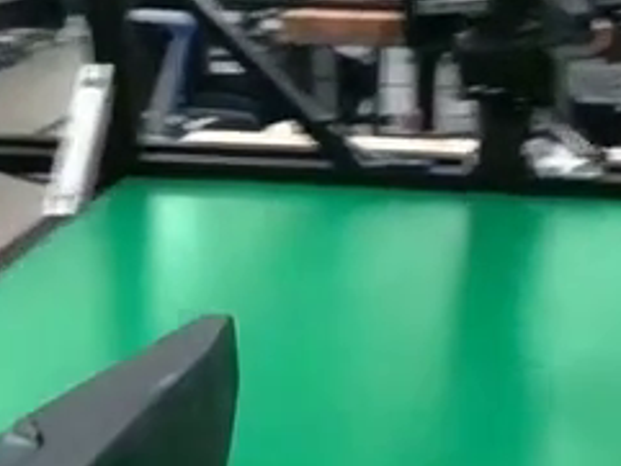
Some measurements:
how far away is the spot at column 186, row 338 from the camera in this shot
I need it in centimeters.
Depth: 10.1 centimeters.
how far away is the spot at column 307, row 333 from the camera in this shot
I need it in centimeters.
It's 48.8 centimeters away.
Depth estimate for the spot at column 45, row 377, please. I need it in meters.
That's 0.460 meters.
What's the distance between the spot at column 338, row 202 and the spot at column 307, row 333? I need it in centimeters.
approx 23.7 centimeters
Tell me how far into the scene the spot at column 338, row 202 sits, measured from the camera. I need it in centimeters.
I'd estimate 70.8 centimeters.
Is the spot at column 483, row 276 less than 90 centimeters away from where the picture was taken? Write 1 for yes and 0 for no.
1
